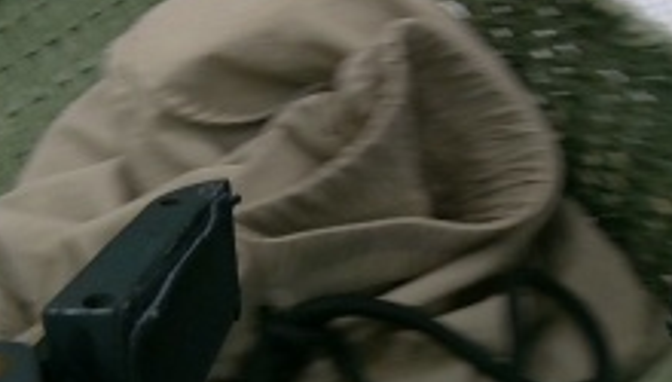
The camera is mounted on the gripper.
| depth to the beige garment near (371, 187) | 18.5 centimeters |
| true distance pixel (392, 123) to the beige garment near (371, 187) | 1.9 centimeters |
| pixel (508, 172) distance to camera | 19.8 centimeters |
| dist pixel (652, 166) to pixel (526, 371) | 7.2 centimeters |
